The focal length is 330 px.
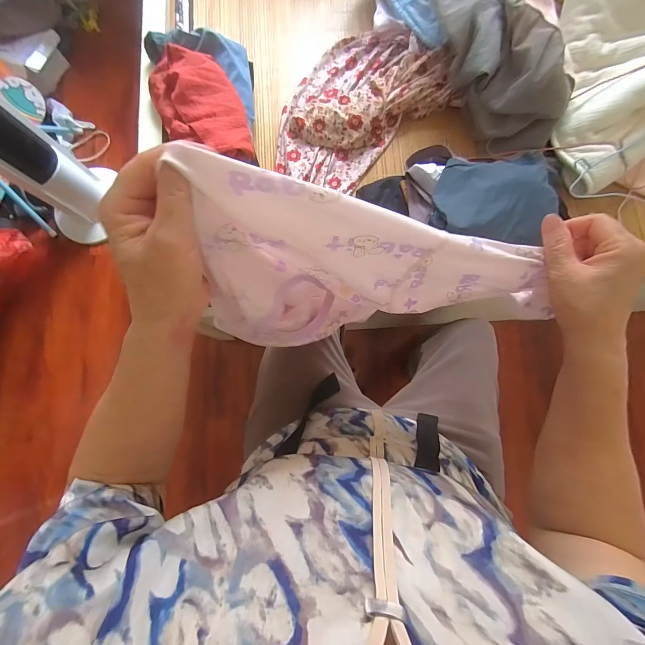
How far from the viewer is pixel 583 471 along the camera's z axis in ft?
1.030

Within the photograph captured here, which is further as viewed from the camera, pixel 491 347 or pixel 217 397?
pixel 217 397

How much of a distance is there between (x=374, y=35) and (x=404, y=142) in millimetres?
270

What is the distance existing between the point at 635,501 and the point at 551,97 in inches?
27.54

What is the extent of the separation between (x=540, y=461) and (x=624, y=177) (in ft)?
2.280

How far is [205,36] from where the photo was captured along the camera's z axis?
0.699 meters

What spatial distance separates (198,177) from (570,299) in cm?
31.7

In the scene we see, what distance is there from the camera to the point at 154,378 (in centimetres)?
26.5

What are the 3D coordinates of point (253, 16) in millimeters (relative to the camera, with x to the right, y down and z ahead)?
(-175, -771, 829)

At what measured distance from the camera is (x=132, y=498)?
281mm

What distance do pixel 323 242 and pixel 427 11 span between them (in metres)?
0.828

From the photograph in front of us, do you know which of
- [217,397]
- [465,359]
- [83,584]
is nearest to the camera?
[83,584]

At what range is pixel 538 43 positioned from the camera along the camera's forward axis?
61.7 centimetres

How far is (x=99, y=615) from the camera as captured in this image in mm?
178

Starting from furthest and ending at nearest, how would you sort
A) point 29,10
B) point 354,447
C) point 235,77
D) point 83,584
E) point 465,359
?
point 29,10 > point 235,77 > point 465,359 > point 354,447 > point 83,584

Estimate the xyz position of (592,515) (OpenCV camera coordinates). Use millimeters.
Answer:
(251, 180, 309)

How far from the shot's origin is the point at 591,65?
68.0 cm

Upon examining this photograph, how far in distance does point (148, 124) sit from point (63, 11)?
1.205 m

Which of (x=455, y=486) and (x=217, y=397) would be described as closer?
(x=455, y=486)

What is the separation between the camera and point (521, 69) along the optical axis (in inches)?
24.88

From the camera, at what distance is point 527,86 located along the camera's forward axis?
639 mm

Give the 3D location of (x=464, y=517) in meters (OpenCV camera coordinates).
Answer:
(0.114, 0.158, 0.266)

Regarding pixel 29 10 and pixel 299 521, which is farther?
pixel 29 10
